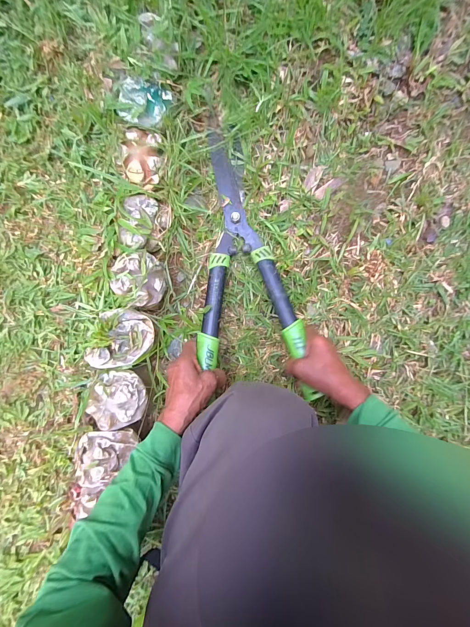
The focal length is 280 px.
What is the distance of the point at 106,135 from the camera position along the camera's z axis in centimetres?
44.9

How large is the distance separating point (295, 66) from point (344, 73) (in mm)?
85

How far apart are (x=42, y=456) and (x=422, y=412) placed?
26.20 inches

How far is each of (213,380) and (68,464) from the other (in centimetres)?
27.6

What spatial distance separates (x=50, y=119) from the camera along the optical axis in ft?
1.525

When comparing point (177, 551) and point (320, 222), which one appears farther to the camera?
point (320, 222)

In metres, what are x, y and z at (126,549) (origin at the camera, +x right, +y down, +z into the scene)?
(-0.123, 0.268, 0.318)

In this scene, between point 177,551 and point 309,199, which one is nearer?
point 177,551

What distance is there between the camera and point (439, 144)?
48.2 cm

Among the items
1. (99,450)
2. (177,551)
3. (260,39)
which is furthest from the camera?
(260,39)

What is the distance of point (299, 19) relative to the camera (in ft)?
1.586

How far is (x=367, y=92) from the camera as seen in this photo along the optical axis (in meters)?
0.482

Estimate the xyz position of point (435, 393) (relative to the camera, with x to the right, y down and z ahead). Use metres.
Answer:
(0.364, 0.144, 0.508)

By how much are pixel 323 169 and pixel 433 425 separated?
511mm

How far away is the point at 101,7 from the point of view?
0.448 metres

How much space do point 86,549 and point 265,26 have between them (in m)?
0.790

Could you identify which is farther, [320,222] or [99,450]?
[320,222]

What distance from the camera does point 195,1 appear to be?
47.2cm

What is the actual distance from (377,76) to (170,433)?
2.180 feet

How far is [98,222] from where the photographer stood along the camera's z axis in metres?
0.459

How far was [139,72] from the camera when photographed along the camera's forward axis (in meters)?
0.427

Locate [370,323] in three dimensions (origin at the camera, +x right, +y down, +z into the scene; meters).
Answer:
(0.247, 0.019, 0.511)

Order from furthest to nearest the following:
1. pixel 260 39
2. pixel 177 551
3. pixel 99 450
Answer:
pixel 260 39 → pixel 99 450 → pixel 177 551
